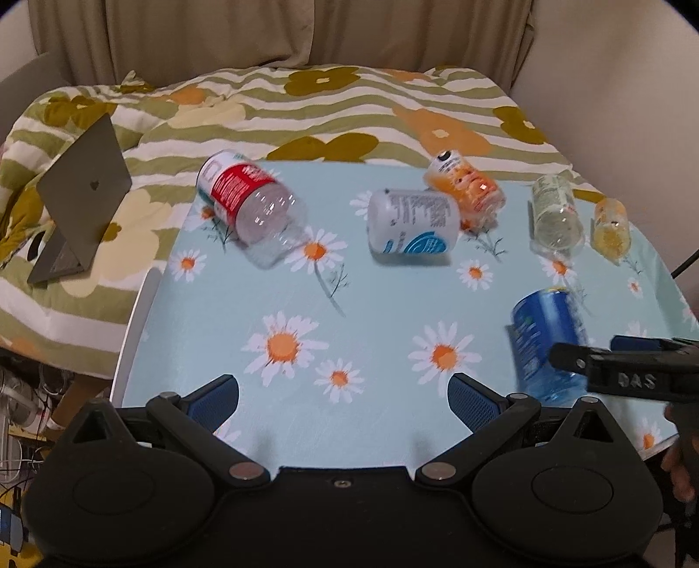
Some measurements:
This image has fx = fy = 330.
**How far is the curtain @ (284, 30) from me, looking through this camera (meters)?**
0.915

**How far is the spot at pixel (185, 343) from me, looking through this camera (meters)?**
0.243

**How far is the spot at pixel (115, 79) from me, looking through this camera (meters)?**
0.963

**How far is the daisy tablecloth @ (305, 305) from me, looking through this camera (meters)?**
0.275

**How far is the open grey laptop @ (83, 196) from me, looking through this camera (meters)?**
0.445

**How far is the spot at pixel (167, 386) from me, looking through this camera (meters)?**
0.215

